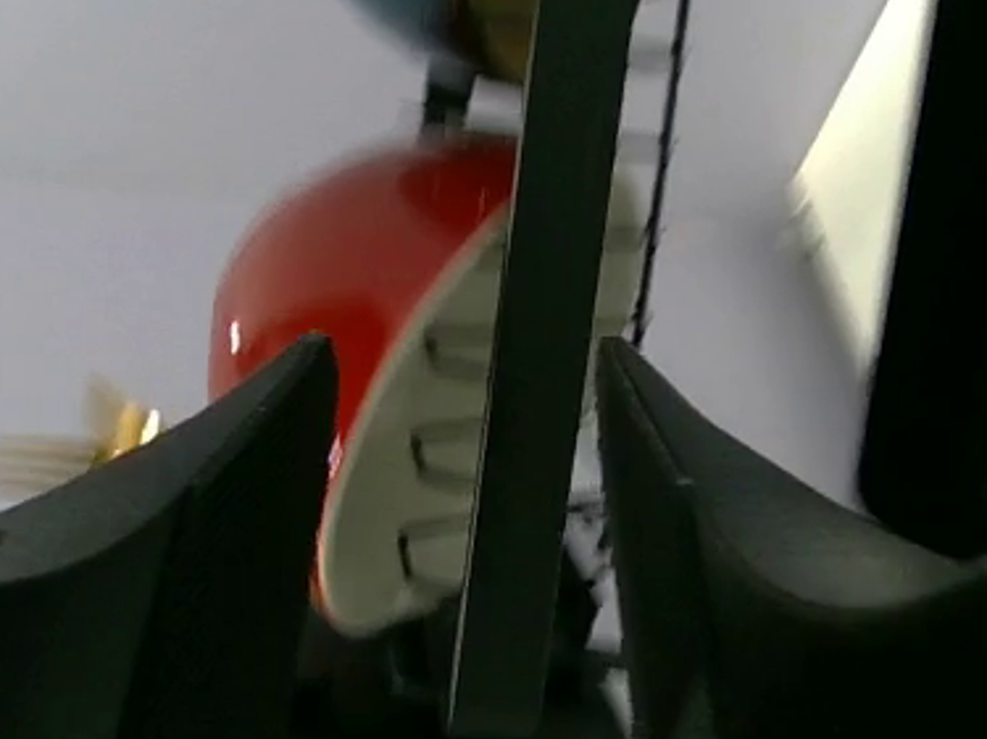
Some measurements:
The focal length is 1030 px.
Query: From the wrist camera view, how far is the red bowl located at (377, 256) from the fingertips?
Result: Something like 52 millimeters.
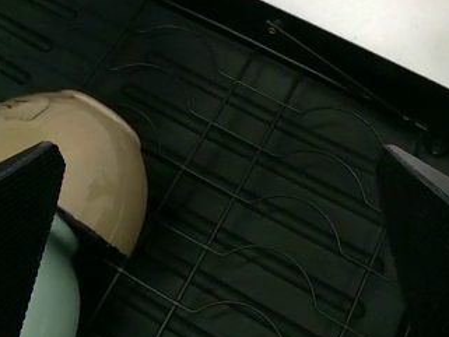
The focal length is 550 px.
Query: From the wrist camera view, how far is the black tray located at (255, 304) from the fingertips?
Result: Something like 221 millimeters.
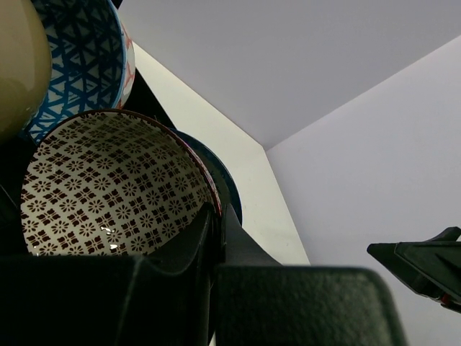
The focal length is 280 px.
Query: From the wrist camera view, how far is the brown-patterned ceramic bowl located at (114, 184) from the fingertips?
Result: Something like 74 millimeters.
